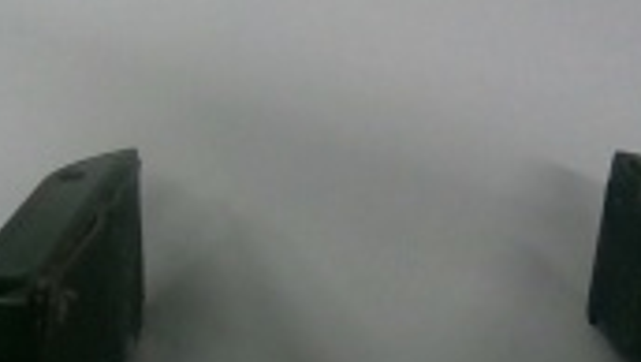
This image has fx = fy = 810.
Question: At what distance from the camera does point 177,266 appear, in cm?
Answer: roughly 12.5 centimetres

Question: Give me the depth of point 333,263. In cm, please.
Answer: roughly 13.1 centimetres

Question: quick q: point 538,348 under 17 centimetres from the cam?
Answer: yes

